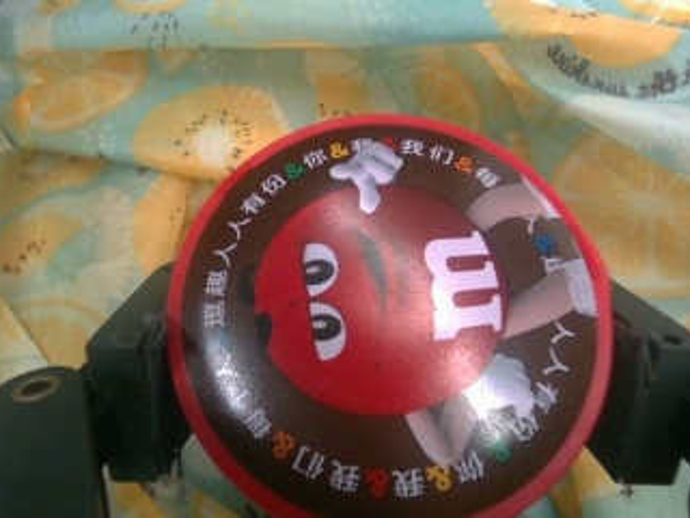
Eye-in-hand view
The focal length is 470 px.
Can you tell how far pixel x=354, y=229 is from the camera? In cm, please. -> About 7 cm.
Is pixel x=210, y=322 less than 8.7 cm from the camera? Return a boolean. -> True
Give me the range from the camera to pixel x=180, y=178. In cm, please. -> About 14 cm.
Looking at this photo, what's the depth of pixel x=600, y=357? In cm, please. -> About 7 cm.
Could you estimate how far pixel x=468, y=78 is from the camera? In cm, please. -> About 13 cm.
